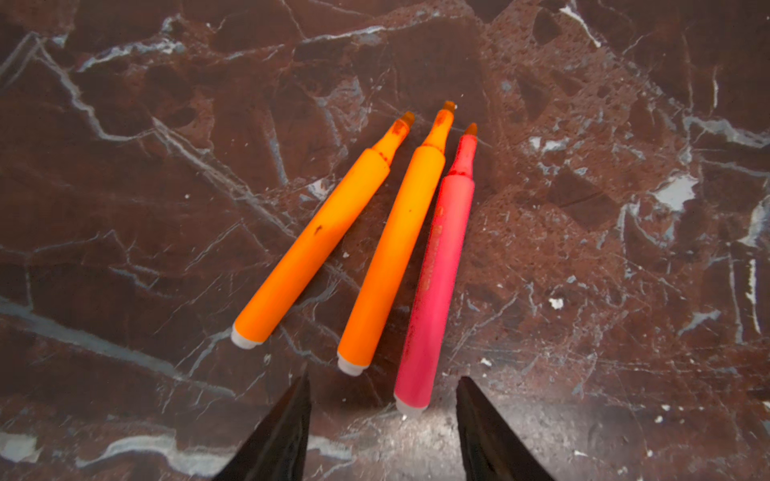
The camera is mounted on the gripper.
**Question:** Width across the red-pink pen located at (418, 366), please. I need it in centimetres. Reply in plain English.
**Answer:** Roughly 1.5 cm.

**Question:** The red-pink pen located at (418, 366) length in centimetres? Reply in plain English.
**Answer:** About 12.7 cm.

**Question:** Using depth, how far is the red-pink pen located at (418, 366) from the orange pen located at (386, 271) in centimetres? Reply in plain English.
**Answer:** 3.9 cm or so.

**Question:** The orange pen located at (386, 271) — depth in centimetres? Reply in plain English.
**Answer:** The depth is 11.8 cm.

